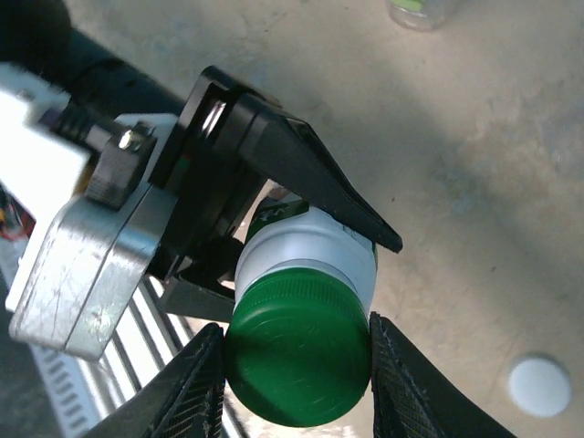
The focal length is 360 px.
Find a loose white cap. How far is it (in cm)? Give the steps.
Position in the image: (539, 385)
Endpoints: (539, 353), (539, 417)
Size in pixels = 417 - 353 = 64 px
Real size ≈ 4.4 cm
Distance from the camera = focal length × real size / size in pixels = 360 × 4.4 / 64 = 24.8 cm
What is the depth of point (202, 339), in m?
0.082
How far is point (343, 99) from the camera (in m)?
0.335
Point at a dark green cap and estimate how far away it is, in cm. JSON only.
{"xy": [297, 351], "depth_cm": 8.8}
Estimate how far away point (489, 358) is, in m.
0.272
